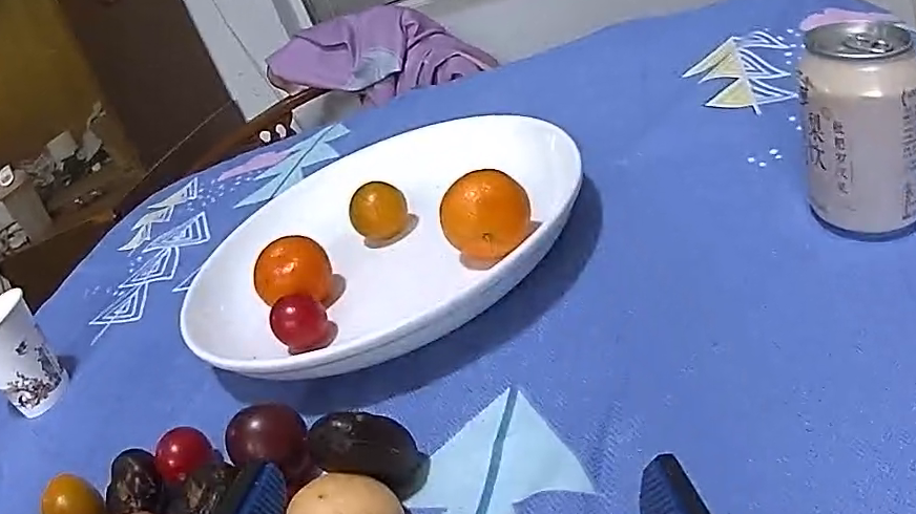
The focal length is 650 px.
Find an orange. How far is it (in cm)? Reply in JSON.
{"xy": [487, 208], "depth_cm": 32.1}
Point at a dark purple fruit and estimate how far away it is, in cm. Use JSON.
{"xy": [137, 487], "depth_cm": 27.5}
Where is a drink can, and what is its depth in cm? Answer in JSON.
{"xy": [860, 70], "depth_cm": 22.2}
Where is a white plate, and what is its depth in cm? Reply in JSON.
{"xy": [411, 288], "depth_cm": 35.7}
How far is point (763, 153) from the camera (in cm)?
35.2
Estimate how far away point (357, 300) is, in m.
0.369
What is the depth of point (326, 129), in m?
0.670
